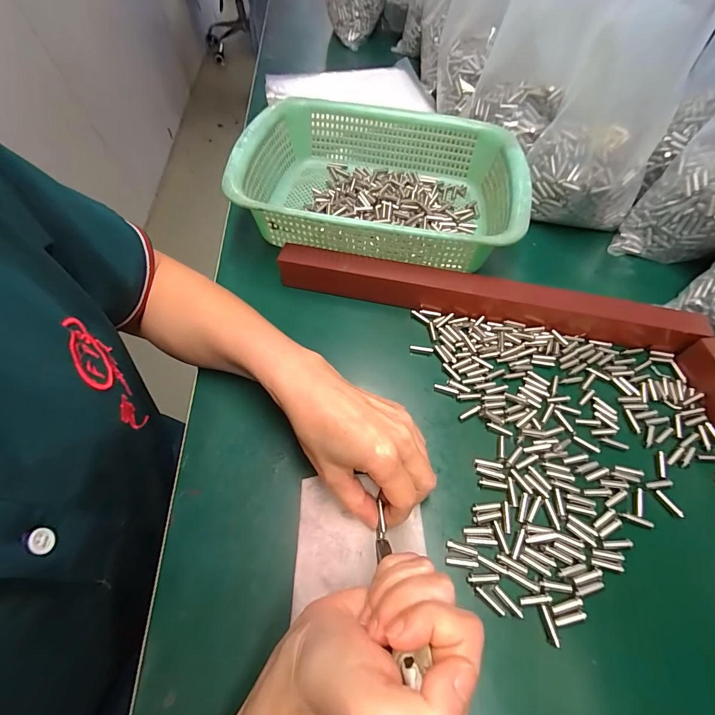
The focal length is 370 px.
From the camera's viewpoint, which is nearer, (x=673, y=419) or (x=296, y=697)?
(x=296, y=697)

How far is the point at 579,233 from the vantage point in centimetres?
43.5

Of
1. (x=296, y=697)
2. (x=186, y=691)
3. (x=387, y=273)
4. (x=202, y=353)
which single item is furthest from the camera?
(x=387, y=273)

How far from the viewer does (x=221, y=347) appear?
0.28 meters

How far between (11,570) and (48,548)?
16 mm

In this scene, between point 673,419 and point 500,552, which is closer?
point 500,552

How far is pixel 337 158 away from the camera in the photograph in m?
0.48

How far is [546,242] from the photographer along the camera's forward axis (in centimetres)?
43.3

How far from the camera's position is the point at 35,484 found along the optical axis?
0.17 meters

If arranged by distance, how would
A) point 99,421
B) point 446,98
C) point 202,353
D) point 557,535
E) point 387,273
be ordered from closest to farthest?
point 99,421 < point 557,535 < point 202,353 < point 387,273 < point 446,98

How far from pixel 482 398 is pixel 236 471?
8.22 inches

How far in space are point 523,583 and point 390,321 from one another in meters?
0.23

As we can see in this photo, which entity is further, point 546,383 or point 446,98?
point 446,98

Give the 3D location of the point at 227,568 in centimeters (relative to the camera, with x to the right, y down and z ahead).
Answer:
(-8.7, 14.1, 25.8)

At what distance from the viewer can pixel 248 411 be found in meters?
0.31

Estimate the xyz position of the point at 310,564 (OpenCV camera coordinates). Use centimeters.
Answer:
(-3.1, 13.8, 25.6)

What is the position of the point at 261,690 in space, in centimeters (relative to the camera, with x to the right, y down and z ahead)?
(-4.3, 14.9, 17.5)

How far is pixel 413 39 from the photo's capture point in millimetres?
664

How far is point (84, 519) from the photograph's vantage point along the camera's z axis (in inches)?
7.22

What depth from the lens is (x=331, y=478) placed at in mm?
246

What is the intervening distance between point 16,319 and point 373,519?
0.23 meters

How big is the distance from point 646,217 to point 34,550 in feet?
1.84

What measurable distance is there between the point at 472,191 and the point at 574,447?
33.6 cm
